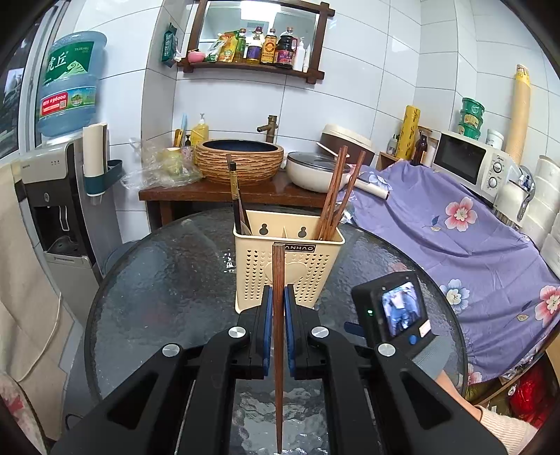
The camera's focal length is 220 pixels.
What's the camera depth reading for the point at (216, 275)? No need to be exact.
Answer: 41 centimetres
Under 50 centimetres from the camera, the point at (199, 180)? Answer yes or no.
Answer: no
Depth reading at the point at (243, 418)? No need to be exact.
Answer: 19 centimetres
